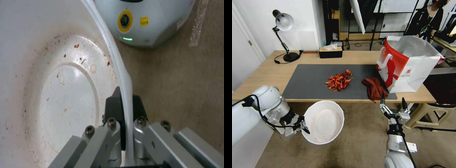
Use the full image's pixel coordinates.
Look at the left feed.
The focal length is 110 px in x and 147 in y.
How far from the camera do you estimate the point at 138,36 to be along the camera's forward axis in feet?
1.960

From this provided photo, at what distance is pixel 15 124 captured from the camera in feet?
0.615

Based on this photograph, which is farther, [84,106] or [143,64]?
[143,64]

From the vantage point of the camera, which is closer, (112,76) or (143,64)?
(112,76)

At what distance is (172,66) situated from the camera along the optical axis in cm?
73.0

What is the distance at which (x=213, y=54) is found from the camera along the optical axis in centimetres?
63.4

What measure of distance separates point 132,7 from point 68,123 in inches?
20.86

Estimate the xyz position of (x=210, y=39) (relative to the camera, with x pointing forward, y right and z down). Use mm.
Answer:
(636, 552, -192)

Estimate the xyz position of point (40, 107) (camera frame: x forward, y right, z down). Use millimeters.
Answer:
(198, -124, 29)

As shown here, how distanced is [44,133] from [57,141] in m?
0.027

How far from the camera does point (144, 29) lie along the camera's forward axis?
568mm

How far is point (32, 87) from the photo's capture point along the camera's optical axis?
19.6 centimetres

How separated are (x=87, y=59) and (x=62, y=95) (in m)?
0.062

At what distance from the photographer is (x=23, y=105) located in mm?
194

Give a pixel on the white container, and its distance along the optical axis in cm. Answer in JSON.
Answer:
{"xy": [46, 81], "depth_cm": 19.4}

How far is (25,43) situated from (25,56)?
0.055 feet

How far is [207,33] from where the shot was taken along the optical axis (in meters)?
0.641

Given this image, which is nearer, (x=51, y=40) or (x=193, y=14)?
(x=51, y=40)
